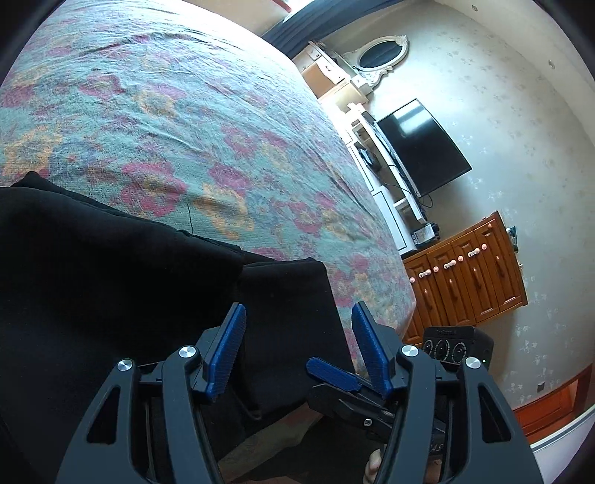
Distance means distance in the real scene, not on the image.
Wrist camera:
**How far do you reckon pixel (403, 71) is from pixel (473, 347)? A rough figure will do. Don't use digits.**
one hundred ten inches

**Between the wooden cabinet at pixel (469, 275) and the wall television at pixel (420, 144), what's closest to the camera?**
the wooden cabinet

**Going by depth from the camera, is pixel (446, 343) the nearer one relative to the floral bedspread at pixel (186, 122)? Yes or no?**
yes

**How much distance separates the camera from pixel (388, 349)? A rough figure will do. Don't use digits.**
three inches

